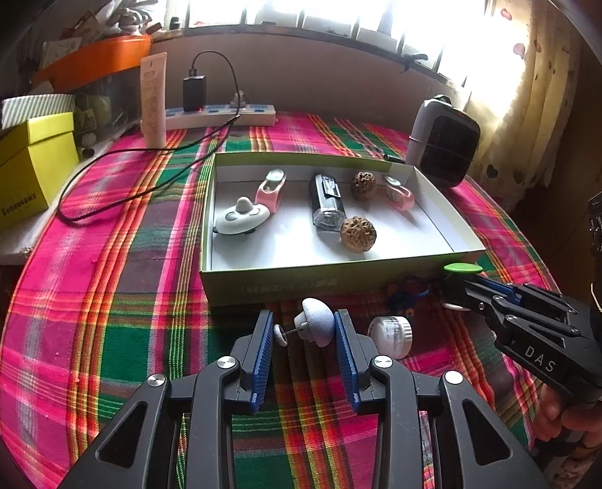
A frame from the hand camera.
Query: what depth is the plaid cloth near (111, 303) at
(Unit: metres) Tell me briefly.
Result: Estimated at 0.124 meters.
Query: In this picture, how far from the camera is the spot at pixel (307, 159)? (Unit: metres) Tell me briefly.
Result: 0.237 meters from the camera.
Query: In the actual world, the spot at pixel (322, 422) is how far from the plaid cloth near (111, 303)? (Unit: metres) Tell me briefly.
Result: roughly 0.157 meters
